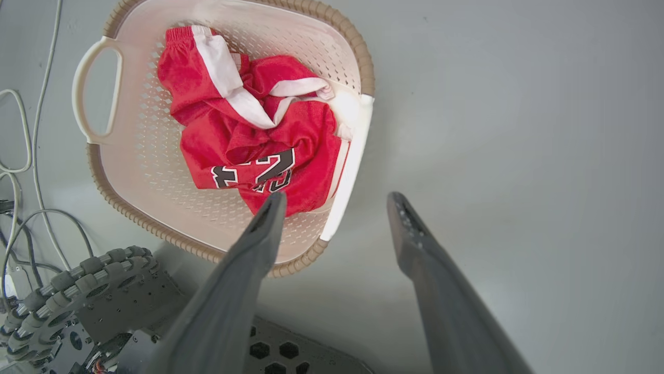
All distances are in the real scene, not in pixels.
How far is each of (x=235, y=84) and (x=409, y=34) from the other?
22.9cm

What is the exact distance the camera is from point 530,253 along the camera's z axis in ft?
0.981

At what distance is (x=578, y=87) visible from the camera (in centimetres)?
28.2

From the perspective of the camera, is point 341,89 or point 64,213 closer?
point 341,89

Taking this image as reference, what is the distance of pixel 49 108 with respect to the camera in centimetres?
51.3

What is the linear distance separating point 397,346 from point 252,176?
29.7 cm

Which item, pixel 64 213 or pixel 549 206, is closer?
pixel 549 206

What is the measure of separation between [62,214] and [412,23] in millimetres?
737

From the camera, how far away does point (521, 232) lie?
0.988 ft

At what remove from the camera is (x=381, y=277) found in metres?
0.347

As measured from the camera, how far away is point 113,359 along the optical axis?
0.304 metres

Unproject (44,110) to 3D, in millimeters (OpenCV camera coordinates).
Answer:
(-612, -157, 518)

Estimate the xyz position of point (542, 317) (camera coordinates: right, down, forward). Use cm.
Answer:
(25.7, 16.1, 29.5)

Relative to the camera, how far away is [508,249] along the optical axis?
0.305 meters

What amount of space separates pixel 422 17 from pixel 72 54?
2.143 feet

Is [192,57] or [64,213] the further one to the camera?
[64,213]

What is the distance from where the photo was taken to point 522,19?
0.955ft
